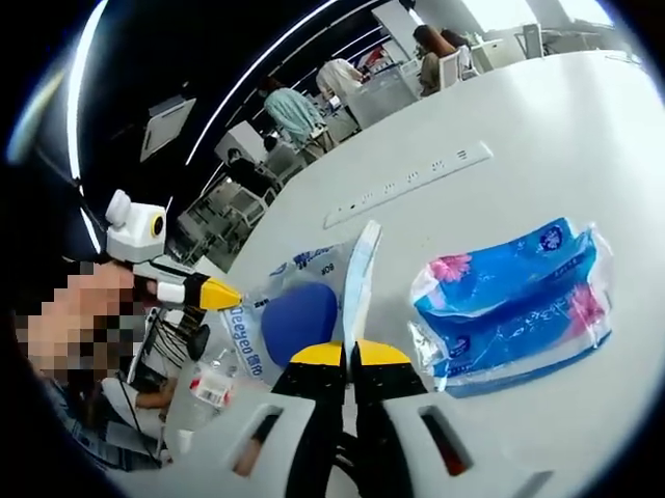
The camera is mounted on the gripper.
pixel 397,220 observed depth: 0.27 metres
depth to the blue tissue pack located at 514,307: 0.10 metres
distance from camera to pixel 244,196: 2.77 metres
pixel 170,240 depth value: 4.03 metres
